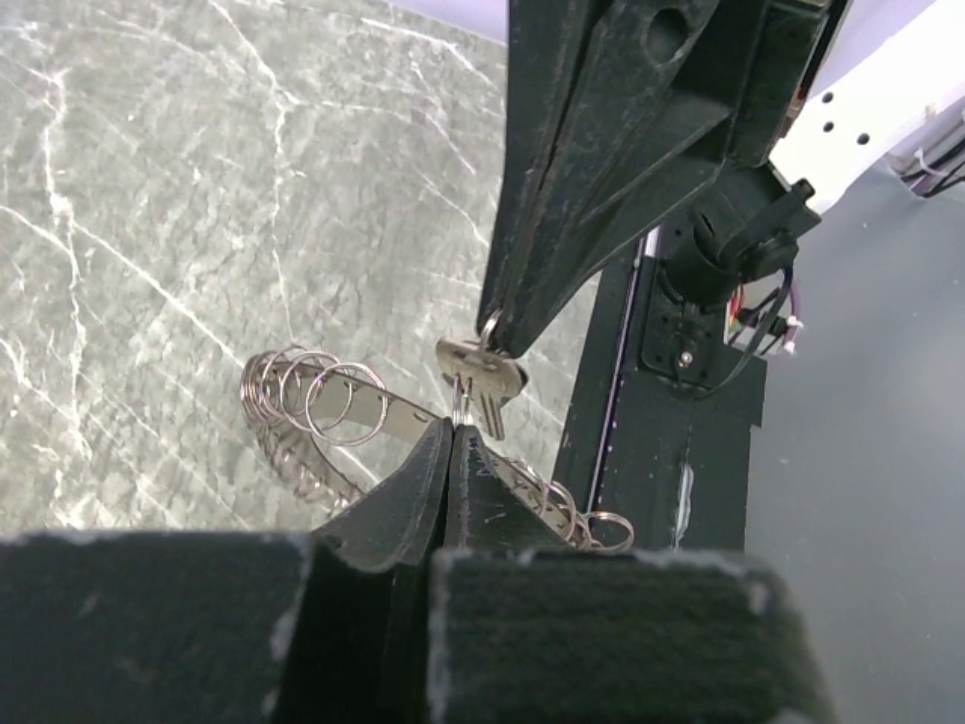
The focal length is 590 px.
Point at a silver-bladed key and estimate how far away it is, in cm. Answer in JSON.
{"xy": [493, 380], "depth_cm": 15.5}
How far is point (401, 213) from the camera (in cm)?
51.6
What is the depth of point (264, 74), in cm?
55.6
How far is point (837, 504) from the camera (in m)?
0.466
